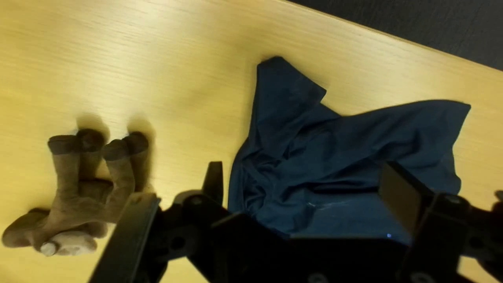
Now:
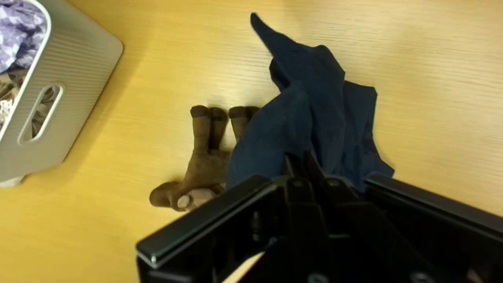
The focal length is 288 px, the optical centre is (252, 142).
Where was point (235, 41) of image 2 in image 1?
[112, 48]
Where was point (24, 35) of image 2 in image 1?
out of view
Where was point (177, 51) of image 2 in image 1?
[20, 46]
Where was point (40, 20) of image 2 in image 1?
out of view
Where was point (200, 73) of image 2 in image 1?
[62, 83]
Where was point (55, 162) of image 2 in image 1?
out of view
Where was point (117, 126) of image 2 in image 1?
out of view
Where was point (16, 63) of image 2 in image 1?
out of view
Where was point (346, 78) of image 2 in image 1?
[251, 114]
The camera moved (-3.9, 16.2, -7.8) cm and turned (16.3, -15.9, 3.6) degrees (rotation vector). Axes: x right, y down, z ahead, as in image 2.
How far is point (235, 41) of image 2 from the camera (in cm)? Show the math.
In image 1: (112, 48)
Lens distortion: small
Without the rotation = (112, 48) rotated by (-16.3, 15.9, -3.6) degrees = (203, 143)
Shift in y = 143 - 41 = 102 px
Pixels from centre = 143 - 142 = 1 px
Depth = (focal length × move down - pixels from centre × move ahead) / shift = (288 × 16.2 - 1 × (-7.8)) / 102 = (4665.6 - (-7.8)) / 102 = 4673.4 / 102 = 45.8 cm
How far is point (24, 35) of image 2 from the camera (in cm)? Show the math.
In image 1: out of view, so can't triangulate
Depth by eye ≈ 44.3 cm
